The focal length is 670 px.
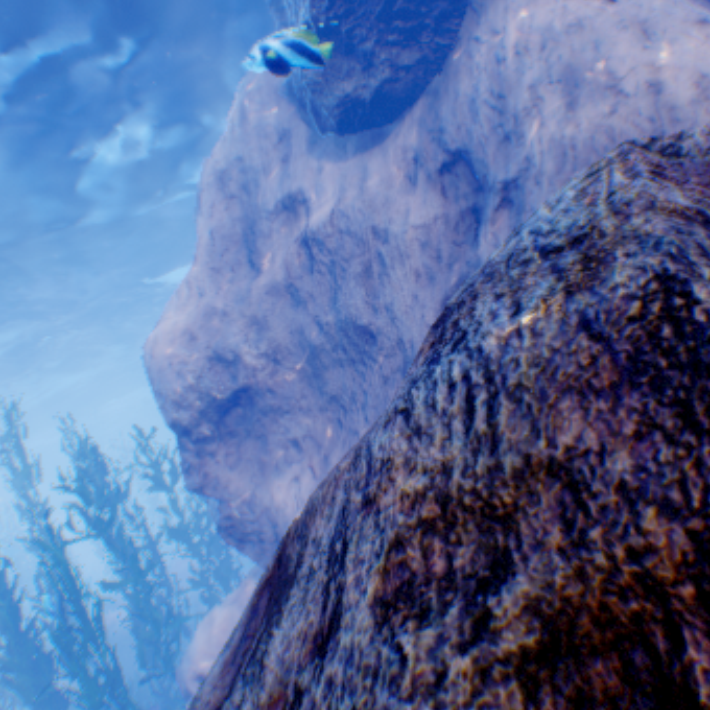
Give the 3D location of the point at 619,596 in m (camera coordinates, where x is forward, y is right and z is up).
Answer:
(1.20, 0.46, -0.42)

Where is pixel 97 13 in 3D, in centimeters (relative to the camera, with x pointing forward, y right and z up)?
(1104, -438, 584)

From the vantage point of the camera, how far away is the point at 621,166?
7.00ft

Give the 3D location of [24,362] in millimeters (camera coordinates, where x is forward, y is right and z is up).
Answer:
(32172, -15752, -213)

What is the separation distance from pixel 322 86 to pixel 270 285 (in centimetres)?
296

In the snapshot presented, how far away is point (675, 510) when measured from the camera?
3.95ft

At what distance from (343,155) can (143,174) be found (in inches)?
420

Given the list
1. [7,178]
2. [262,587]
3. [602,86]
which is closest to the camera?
[262,587]

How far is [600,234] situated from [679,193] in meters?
0.31

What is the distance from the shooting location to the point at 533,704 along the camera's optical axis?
1136 mm

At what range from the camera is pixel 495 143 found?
7.10 m

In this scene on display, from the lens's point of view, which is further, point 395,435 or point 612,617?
point 395,435

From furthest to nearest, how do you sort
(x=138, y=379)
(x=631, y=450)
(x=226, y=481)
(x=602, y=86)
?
(x=138, y=379) > (x=226, y=481) > (x=602, y=86) > (x=631, y=450)

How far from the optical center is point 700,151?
216cm

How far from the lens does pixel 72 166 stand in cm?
1579

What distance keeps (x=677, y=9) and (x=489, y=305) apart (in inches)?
231

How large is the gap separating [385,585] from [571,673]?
47cm

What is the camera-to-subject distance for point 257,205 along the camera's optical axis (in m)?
10.4

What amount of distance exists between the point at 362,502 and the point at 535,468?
0.55m

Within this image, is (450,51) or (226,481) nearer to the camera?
(450,51)

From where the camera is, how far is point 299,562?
2156 millimetres

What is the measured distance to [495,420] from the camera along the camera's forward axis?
1.64 metres

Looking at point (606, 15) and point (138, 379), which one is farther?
point (138, 379)
